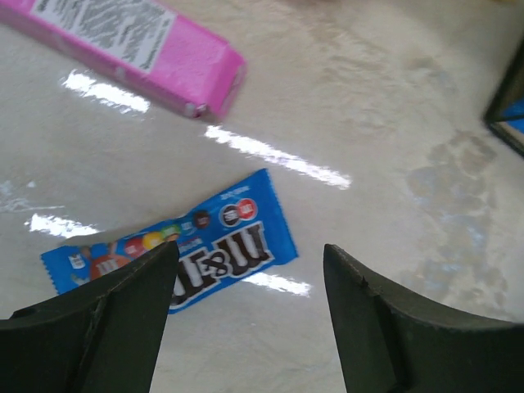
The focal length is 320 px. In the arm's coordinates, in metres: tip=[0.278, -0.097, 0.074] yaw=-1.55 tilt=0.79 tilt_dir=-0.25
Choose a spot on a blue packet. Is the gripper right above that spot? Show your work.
Blue packet: pixel (235, 235)
Spot straight below the gripper: (232, 232)
Gap right in the picture ≈ 0.003 m
Gap up in the picture ≈ -0.002 m
Picture right, in the arm's axes = (cos(yaw), sin(yaw)) = (cos(-1.55), sin(-1.55)) = (0.021, -1.000)
Picture up, in the arm's axes = (-sin(yaw), cos(yaw)) = (1.000, 0.021)
Move = gap right · picture right + gap up · picture up = 0.003 · (0.021, -1.000) + (-0.002) · (1.000, 0.021) = (-0.002, -0.003) m
Goal = tip + move = (0.278, -0.097) + (-0.002, -0.003) = (0.276, -0.100) m
Length of the move = √((-0.002)² + (-0.003)²) = 0.004 m
Lined up (within 0.02 m)? 0.004 < 0.02, so yes
